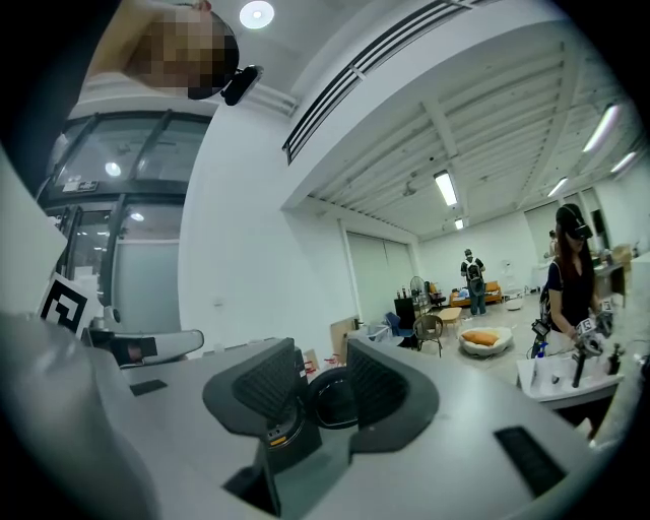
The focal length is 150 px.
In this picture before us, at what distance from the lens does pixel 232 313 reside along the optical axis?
4.324ft

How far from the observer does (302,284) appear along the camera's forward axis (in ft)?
6.239

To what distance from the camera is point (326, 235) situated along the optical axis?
7.865ft

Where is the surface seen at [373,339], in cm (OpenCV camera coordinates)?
(59.3, 93.8, 170.8)

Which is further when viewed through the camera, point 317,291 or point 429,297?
point 429,297

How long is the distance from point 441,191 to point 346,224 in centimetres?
163.7

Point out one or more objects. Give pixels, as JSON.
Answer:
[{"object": "open door", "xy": [330, 397]}]

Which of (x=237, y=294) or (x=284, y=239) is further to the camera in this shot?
(x=284, y=239)

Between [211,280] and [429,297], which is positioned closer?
[211,280]

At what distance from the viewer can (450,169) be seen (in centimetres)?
172.0

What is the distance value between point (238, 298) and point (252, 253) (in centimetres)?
50.0

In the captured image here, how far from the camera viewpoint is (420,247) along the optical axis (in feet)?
17.525

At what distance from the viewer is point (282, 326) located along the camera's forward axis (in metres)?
1.609

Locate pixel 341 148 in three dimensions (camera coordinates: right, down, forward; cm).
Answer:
(15.1, -99.5, 115.6)

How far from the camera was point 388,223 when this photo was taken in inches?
150.38

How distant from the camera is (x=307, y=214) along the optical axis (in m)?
2.231

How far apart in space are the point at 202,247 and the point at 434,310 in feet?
20.663

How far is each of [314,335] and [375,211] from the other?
2.603 meters
